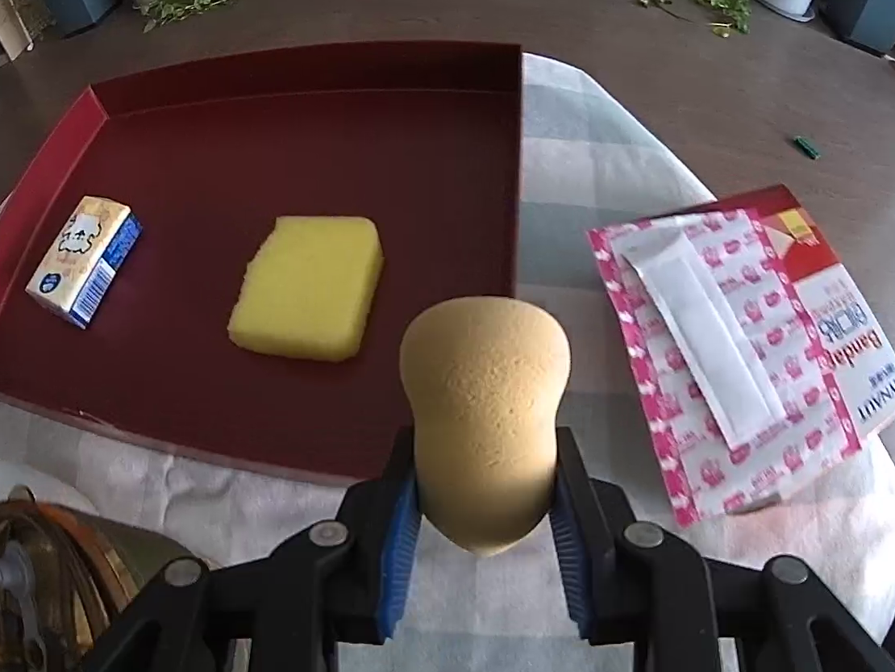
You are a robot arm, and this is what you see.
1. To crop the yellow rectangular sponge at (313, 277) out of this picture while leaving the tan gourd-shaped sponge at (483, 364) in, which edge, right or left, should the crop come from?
Left.
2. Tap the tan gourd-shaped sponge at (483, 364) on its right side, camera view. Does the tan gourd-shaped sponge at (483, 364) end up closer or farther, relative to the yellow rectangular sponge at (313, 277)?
Closer.
